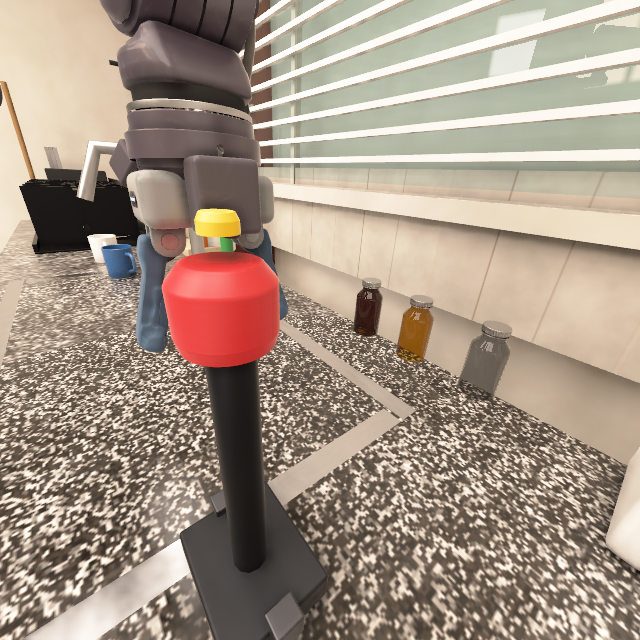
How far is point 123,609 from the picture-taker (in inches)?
9.48

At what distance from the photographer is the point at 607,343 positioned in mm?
565

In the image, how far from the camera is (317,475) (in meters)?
0.358

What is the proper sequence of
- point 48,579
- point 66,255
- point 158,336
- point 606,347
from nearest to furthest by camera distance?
point 158,336
point 48,579
point 606,347
point 66,255

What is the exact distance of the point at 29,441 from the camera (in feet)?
1.252

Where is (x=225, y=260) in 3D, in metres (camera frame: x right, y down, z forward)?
(-0.046, -0.029, 0.143)

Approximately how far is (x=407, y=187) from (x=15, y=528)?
3.131 ft

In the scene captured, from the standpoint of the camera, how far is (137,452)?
0.375 meters

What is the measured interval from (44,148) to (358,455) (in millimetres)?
2573

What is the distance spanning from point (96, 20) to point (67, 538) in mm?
2860

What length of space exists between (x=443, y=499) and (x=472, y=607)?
0.314 ft

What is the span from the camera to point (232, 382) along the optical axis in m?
0.158

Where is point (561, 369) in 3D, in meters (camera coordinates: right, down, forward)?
(0.596, 0.122, 0.718)

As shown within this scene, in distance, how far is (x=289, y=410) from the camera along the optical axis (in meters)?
0.456

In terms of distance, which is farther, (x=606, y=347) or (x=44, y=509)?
(x=606, y=347)

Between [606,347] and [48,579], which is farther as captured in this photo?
[606,347]

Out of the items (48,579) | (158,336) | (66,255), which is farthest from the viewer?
(66,255)

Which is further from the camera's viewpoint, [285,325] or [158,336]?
[285,325]

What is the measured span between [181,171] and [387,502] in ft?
1.211

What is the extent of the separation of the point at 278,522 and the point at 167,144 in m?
0.313

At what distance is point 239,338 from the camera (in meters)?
0.133

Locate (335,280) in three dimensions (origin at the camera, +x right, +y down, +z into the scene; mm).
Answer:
(69, -177, 1301)

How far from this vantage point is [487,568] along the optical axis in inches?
11.00
